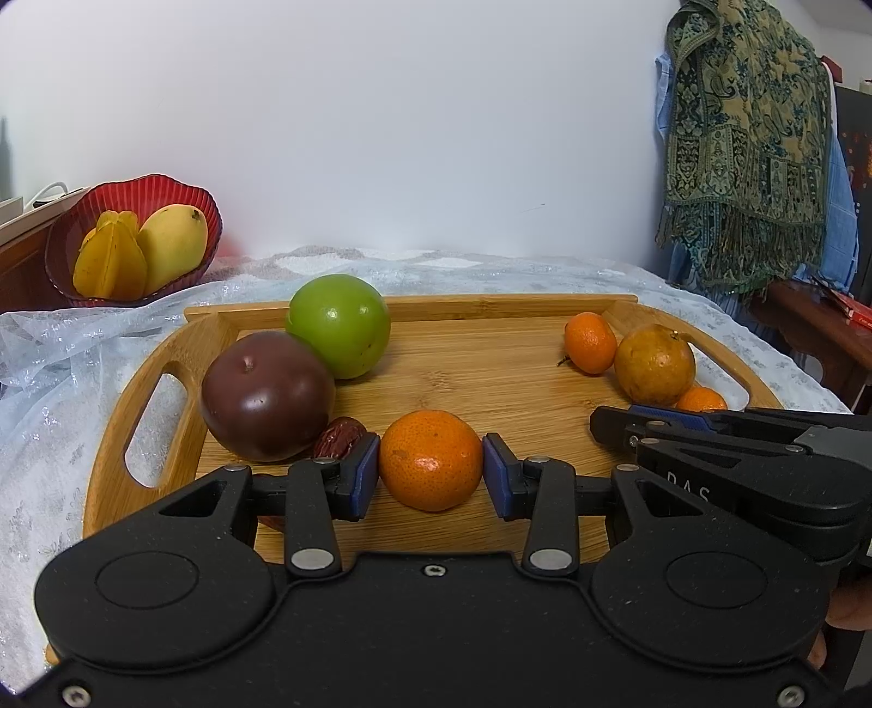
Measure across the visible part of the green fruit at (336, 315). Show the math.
True size ≈ 5.8 cm
Endpoints: (305, 285), (380, 357)
Apparent size = √((380 − 305)² + (357 − 285)²) = 104 px
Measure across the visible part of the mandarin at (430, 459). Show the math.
True size ≈ 4.0 cm
Endpoints: (430, 410), (430, 511)
Apparent size = 511 − 410 = 101 px
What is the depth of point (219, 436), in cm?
15.7
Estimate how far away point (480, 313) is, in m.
0.31
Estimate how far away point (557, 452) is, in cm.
19.5
